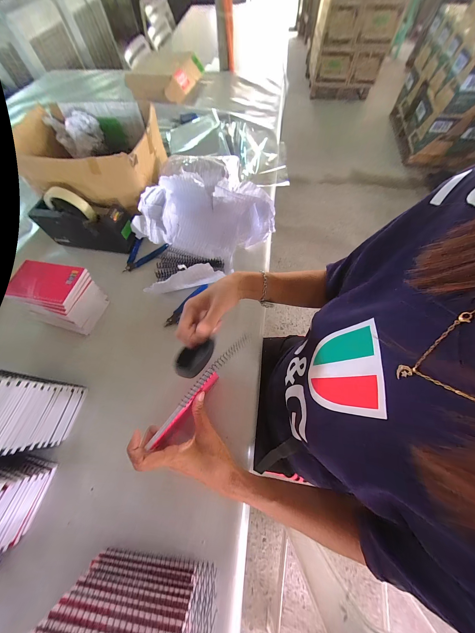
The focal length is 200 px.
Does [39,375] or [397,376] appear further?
[39,375]

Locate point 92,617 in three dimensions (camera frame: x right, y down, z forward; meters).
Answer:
(-0.141, 0.293, 0.198)

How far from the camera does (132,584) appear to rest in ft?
0.771

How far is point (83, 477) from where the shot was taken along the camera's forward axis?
0.316 metres

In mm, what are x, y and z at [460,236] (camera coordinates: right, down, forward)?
(175, -63, 159)

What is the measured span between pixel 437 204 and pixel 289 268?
124.1 cm

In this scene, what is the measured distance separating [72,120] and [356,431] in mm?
807

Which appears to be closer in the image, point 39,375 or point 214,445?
point 214,445

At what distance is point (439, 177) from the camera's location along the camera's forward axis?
151.1 centimetres

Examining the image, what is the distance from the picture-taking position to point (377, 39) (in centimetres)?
155.4

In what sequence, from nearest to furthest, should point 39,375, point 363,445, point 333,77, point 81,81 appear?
point 363,445
point 39,375
point 81,81
point 333,77

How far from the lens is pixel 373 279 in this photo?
0.235 meters

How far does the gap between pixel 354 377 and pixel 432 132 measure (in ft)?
6.836

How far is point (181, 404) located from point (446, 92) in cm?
218.3

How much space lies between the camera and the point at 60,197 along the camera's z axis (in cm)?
41.9

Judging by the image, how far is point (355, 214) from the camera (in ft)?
5.048

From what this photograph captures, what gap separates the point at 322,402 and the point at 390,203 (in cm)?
193.3

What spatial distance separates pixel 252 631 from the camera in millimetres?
744

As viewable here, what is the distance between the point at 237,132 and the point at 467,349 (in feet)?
2.512

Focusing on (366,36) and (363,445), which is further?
(366,36)

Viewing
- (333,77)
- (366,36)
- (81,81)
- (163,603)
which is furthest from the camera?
(333,77)

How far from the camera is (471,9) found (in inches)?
46.05

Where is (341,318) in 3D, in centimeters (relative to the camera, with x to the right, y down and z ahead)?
(13.3, 0.3, 25.9)
